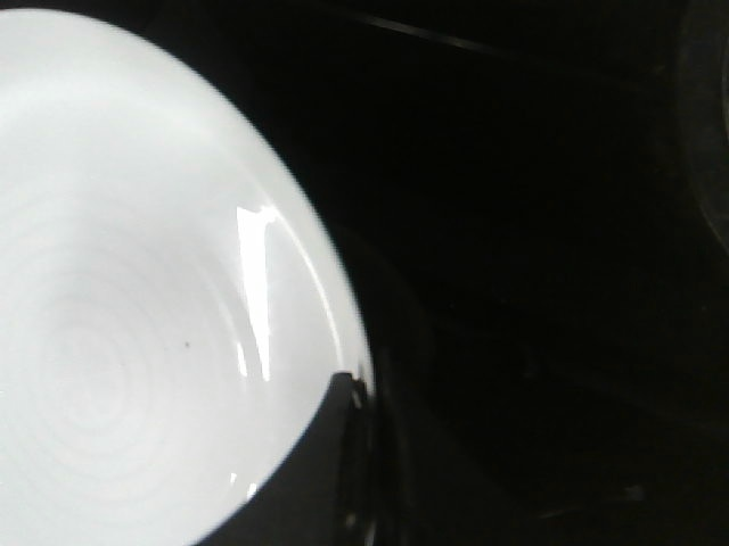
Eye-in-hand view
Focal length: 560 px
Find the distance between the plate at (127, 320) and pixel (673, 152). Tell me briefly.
It's about 16.6 cm.
